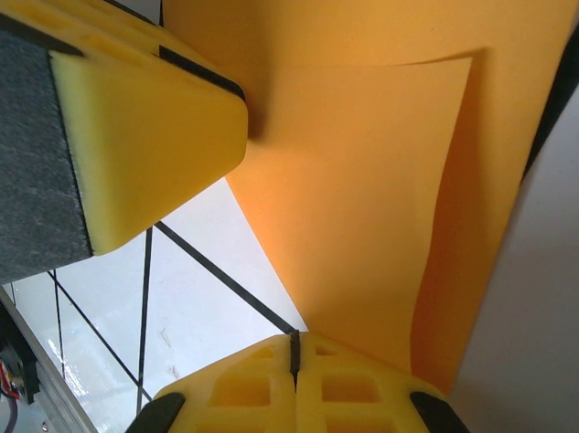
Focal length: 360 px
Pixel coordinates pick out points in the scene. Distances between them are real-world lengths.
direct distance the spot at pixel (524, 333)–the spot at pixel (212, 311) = 9.1 centimetres
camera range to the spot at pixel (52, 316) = 25.4 centimetres
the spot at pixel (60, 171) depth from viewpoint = 5.7 centimetres
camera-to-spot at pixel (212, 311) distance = 12.3 centimetres
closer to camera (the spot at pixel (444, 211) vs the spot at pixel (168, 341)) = the spot at pixel (444, 211)
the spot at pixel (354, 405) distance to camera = 6.0 centimetres
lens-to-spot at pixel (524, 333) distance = 6.3 centimetres
